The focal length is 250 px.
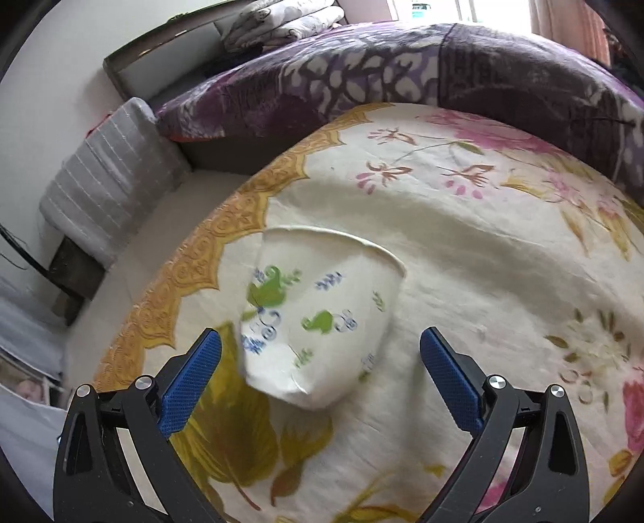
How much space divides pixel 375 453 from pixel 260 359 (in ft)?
0.24

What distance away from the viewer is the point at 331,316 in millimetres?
105

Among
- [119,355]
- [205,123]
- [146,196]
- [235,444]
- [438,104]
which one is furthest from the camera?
[146,196]

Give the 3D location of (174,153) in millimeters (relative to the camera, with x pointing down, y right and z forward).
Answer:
(-505, -682, 918)

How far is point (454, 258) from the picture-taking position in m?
0.13

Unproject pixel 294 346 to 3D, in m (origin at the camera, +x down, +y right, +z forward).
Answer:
(0.036, -0.012, 0.101)

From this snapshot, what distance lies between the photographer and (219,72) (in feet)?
3.28

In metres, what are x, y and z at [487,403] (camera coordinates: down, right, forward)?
(0.046, 0.054, 0.058)

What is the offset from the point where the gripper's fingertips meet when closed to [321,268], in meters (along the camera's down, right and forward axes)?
(-0.034, -0.001, -0.013)

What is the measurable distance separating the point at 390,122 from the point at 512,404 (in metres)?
0.28

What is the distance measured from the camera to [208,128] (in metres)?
0.62

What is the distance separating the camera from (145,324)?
0.611 ft

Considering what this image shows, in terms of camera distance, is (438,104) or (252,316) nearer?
(252,316)

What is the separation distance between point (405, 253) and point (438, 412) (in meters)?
0.09

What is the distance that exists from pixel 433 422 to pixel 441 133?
9.45 inches

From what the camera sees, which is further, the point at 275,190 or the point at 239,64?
the point at 239,64

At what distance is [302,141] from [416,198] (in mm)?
178

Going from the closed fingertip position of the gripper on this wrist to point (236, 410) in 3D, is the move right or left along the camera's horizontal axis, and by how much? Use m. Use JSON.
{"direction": "left", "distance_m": 0.053}

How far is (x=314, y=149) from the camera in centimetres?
24.6

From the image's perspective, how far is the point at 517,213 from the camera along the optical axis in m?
0.12

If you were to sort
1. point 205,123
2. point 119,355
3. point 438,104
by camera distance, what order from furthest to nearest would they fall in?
point 205,123, point 438,104, point 119,355

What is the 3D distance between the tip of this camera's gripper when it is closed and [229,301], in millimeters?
80

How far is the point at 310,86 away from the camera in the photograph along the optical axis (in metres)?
0.35

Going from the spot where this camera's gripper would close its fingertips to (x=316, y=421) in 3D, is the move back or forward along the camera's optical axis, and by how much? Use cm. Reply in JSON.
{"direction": "back", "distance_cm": 2.0}

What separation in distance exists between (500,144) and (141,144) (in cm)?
121.4

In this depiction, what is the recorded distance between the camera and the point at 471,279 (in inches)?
4.85

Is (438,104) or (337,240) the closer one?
(337,240)
